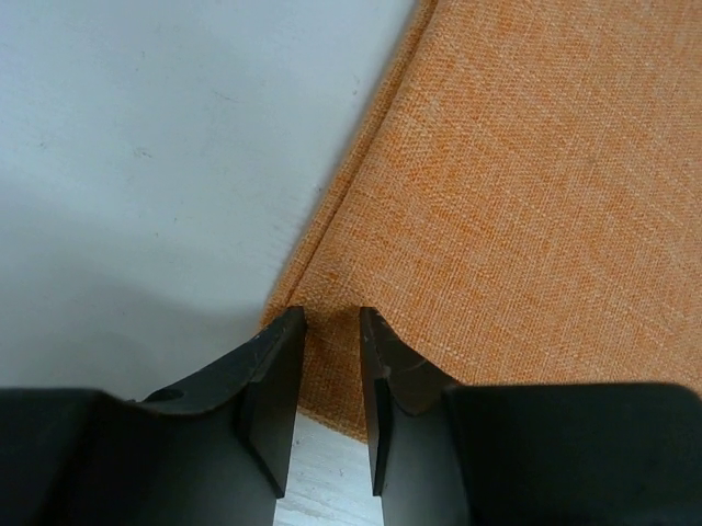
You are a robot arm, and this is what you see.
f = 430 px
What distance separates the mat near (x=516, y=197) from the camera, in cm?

Maybe 16.9 centimetres.

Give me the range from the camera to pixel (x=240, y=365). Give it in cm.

Close to 9.1 centimetres.

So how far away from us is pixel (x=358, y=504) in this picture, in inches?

Roughly 6.4 inches from the viewpoint.

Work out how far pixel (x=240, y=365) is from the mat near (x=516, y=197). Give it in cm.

Roughly 12.7 centimetres.

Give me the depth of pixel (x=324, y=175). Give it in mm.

Approximately 162 millimetres.

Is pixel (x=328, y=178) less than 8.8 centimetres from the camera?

no

